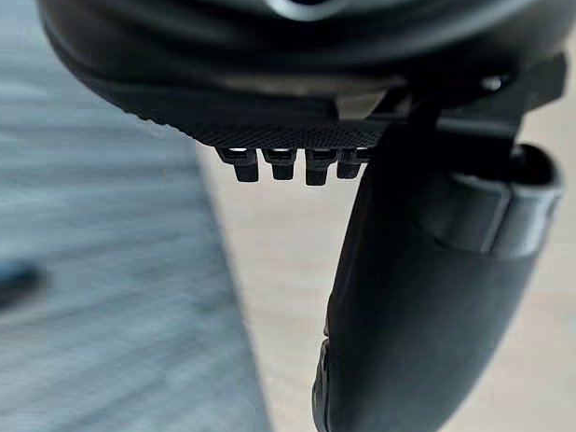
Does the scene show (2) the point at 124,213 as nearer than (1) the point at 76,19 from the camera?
No

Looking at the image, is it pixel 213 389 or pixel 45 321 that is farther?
pixel 213 389

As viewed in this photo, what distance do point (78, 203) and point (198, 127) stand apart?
61.4 centimetres

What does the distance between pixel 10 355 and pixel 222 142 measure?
628 mm

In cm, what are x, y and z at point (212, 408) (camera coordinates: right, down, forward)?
(-18.1, 46.0, 65.6)

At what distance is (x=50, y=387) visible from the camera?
19.01 inches

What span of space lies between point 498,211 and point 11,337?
0.675m

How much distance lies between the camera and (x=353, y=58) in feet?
0.144

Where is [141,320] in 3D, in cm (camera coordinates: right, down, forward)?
(-30.9, 22.0, 59.1)

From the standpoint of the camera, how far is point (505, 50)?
0.041 m

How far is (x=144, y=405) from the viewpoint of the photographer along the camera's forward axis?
1.869 ft

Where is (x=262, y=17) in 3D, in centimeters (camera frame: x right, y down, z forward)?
(-0.3, -2.7, 3.9)

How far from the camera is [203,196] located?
2.341 feet

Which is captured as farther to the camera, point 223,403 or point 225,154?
point 223,403

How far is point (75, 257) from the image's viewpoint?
0.534 metres

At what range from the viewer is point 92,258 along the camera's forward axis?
1.810ft

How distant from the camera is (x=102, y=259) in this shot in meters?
0.562

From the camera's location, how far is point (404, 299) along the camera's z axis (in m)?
0.045

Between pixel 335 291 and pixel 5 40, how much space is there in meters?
0.758

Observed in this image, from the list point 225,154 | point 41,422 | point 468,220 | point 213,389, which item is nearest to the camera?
point 468,220

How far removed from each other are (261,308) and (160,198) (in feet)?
1.158

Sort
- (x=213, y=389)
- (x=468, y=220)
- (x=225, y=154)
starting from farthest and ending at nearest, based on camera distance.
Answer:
1. (x=213, y=389)
2. (x=225, y=154)
3. (x=468, y=220)

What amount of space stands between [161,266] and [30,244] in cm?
22.2
